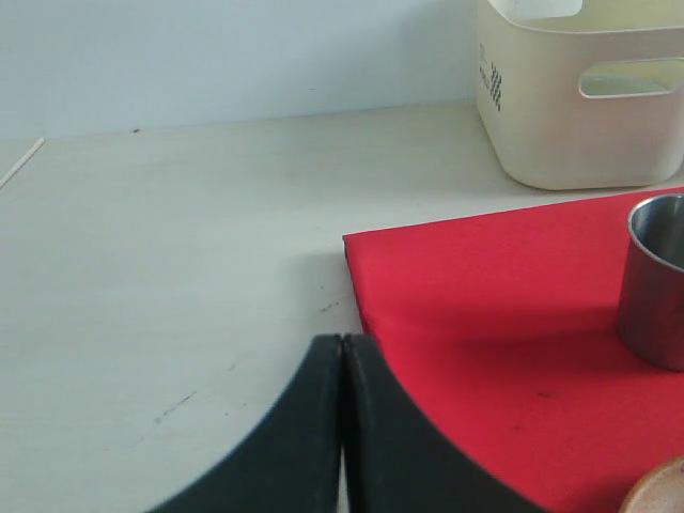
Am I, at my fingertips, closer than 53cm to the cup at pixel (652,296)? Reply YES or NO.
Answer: YES.
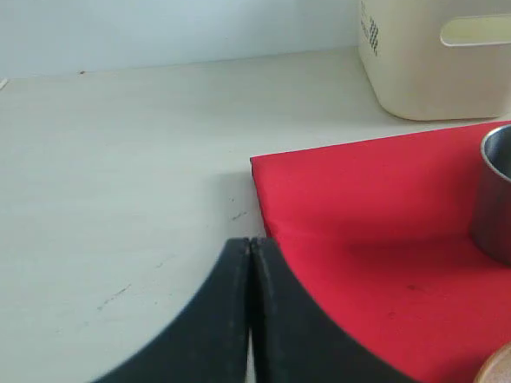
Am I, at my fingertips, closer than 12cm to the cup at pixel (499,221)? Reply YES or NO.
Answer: NO.
